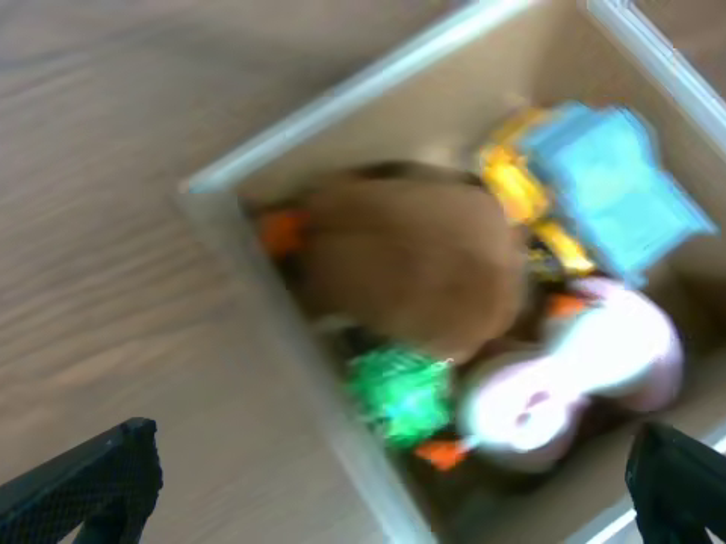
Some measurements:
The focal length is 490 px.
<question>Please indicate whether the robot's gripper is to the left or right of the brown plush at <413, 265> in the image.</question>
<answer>left</answer>
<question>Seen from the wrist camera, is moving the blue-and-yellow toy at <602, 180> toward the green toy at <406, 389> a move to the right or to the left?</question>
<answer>left</answer>
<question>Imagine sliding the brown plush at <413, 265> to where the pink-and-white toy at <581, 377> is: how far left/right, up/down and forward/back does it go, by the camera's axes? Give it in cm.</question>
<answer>7 centimeters to the right, 5 centimeters down and 1 centimeter forward</answer>
